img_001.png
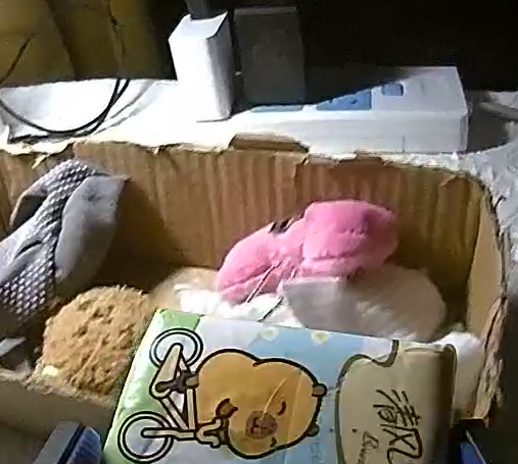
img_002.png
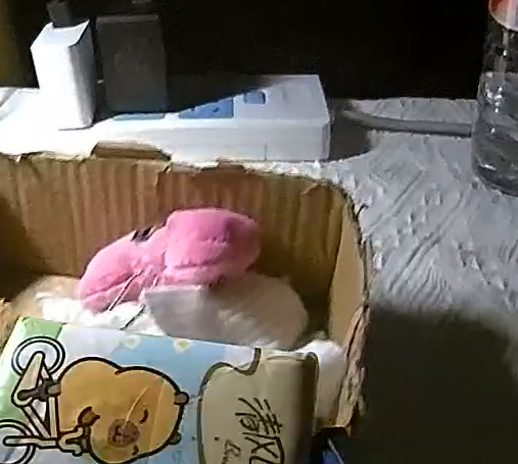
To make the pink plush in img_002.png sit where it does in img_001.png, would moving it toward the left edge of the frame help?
no
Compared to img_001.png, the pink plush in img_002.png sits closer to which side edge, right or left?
left
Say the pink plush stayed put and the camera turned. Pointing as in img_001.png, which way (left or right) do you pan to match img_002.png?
right
